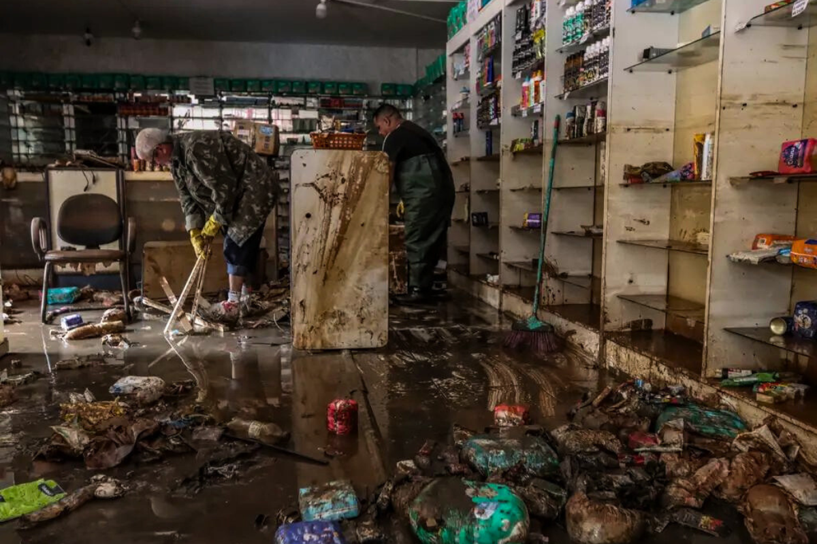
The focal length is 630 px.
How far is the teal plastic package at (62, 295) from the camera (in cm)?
595.7
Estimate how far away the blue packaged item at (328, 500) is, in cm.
207.6
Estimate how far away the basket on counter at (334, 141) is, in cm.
402.3
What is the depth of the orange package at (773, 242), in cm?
285.7
